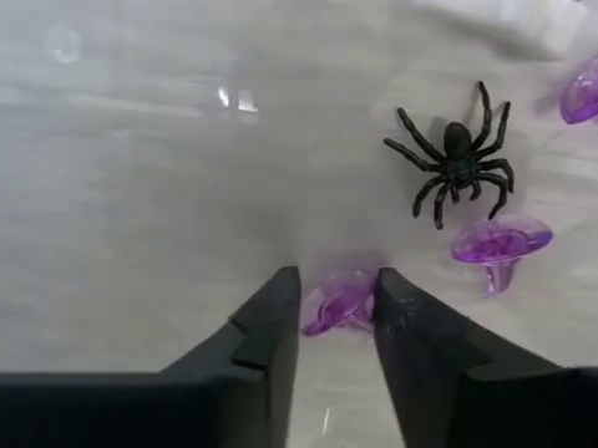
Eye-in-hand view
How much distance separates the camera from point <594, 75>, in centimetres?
8.6 centimetres.
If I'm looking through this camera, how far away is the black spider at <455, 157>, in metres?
0.093 metres.
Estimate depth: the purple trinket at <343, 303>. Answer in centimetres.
10.6 centimetres.
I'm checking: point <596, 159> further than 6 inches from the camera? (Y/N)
N.
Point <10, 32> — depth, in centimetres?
8.5 centimetres.
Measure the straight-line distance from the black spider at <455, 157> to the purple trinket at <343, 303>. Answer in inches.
1.8 inches.
